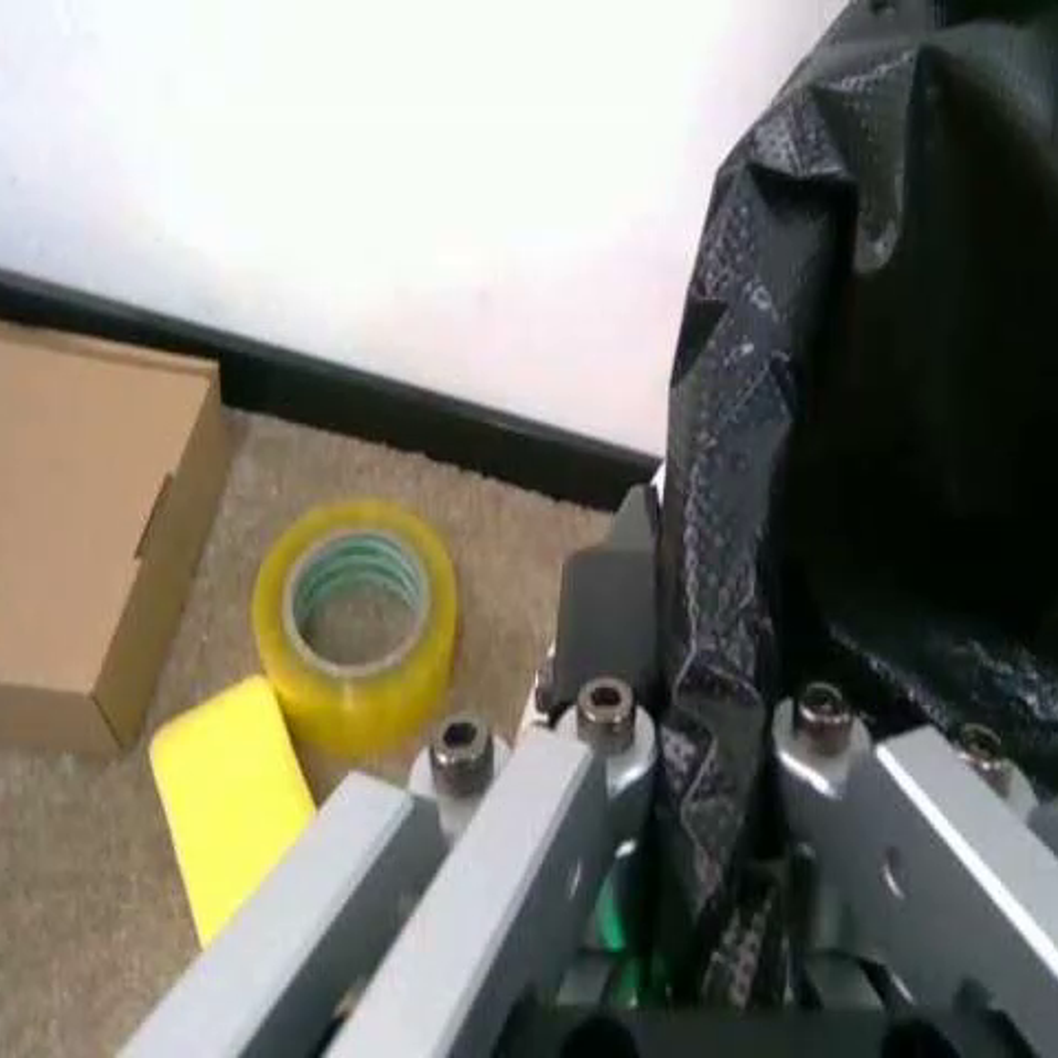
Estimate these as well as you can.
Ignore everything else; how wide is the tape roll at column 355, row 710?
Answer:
11.7 cm, roughly.
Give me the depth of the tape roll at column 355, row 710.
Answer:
Around 41.6 cm.
